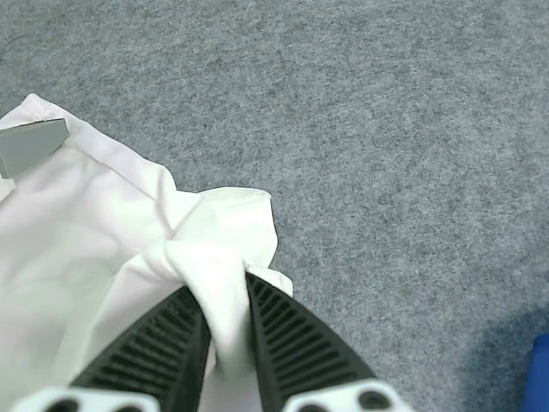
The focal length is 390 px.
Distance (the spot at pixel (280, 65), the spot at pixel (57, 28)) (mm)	192
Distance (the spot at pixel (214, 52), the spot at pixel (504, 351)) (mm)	266
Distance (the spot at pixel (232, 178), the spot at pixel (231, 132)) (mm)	35
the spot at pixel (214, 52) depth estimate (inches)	11
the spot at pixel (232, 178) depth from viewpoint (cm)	25
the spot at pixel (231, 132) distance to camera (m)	0.26
